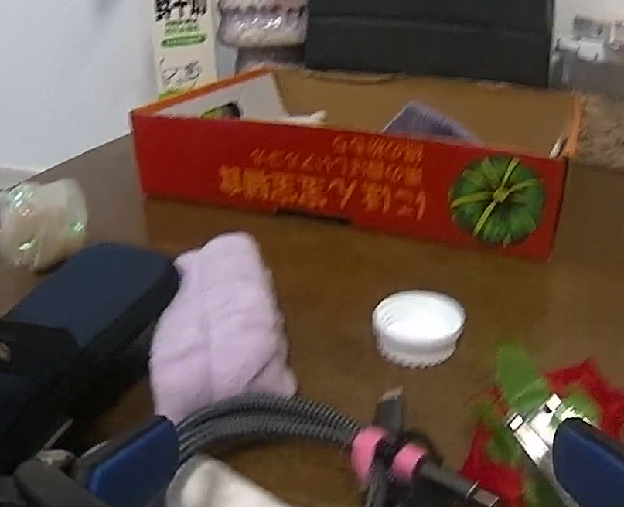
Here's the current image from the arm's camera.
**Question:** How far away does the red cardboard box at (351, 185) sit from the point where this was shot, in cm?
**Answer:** 36.8 cm

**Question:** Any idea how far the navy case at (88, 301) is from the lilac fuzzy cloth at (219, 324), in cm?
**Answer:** 6.1 cm

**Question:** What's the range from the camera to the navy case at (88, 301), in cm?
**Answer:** 23.4 cm

